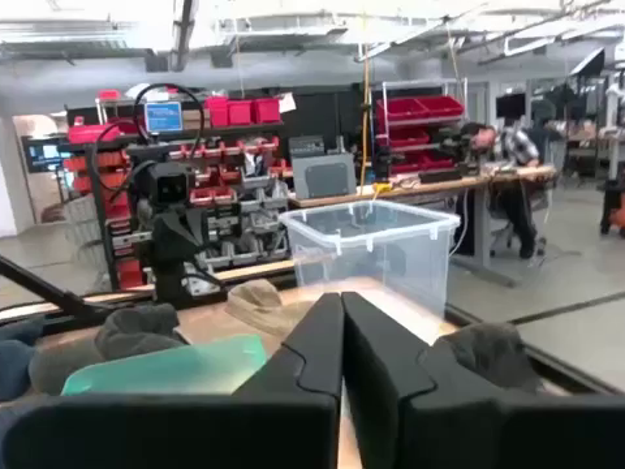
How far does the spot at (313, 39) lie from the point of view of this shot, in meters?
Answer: 4.909
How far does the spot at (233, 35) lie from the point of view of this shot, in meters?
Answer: 4.709
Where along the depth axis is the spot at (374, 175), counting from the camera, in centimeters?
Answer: 296.1
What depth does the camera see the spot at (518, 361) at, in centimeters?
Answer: 43.6
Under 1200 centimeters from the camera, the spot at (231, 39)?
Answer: Yes.
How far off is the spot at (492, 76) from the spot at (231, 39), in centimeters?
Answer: 308.7
